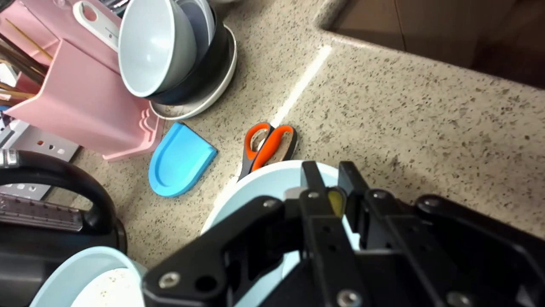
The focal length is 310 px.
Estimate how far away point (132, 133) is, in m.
0.49
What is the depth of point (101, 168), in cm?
56.5
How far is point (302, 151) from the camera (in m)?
0.37
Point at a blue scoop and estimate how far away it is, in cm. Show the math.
Position in the image: (184, 154)
Edges: (156, 192), (198, 135)
Size in the image = sqrt((198 - 156)^2 + (192 - 135)^2) = 71 px
Real size: about 10.4 cm
Distance from the camera = focal length * real size / size in the image = 310 * 10.4 / 71 = 45.4 cm
